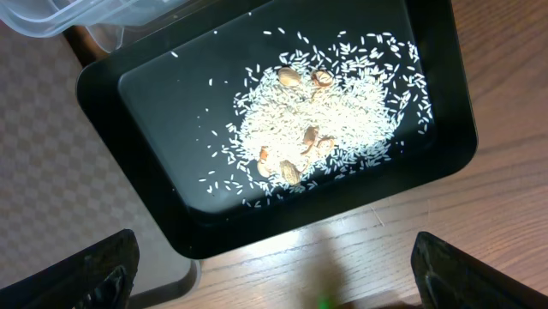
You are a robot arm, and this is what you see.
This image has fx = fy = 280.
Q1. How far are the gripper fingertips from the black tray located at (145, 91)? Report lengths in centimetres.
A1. 20.5 centimeters

